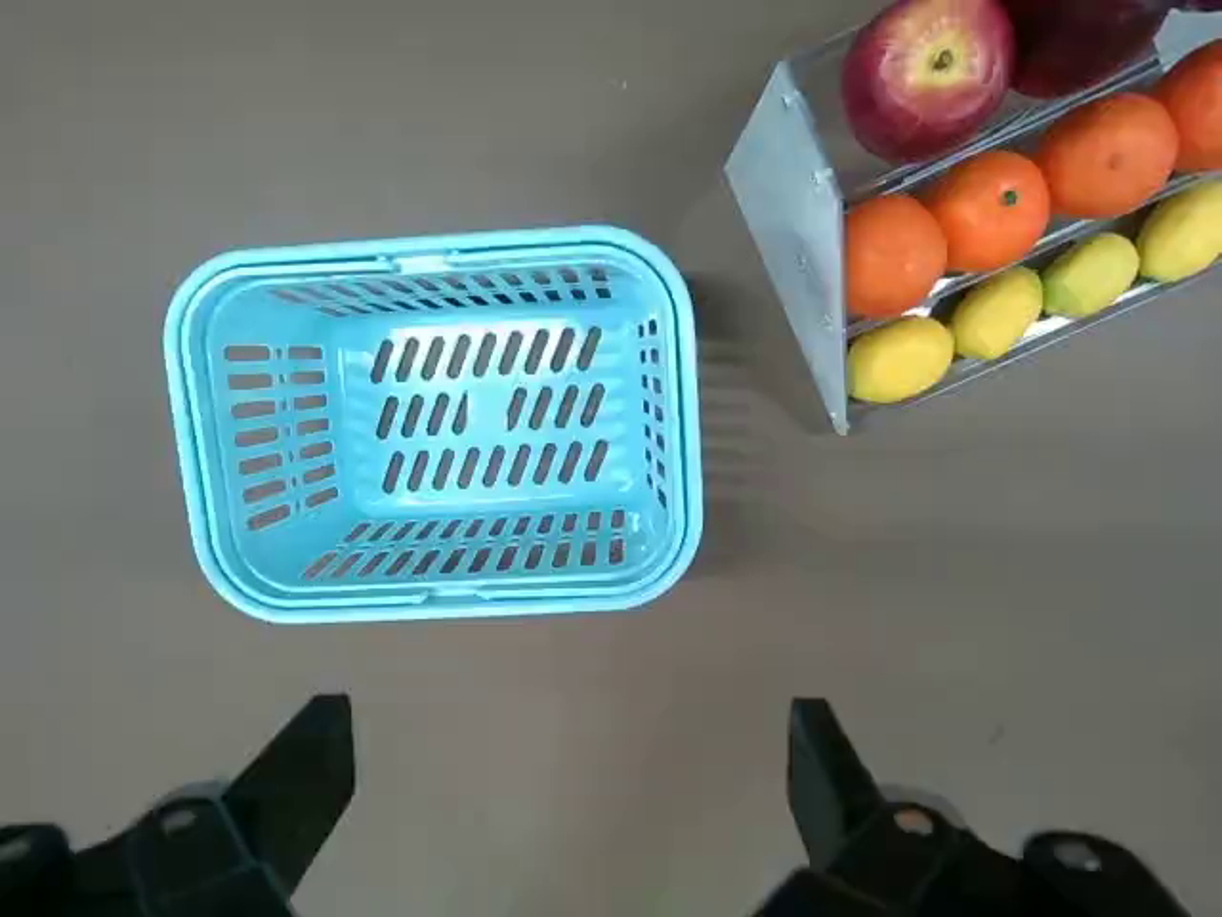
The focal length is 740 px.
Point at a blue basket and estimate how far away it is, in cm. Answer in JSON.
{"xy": [430, 428], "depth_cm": 63.1}
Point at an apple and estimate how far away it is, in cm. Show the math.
Pixel: (927, 71)
Edges: (842, 81), (1009, 81)
Size in pixels = 1009 − 842 = 167 px
Physical size ≈ 7.6 cm
Distance = focal length × physical size / size in pixels = 740 × 7.6 / 167 = 33.7 cm
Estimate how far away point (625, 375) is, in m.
0.618
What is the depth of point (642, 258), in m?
0.432
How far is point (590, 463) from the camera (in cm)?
63.1
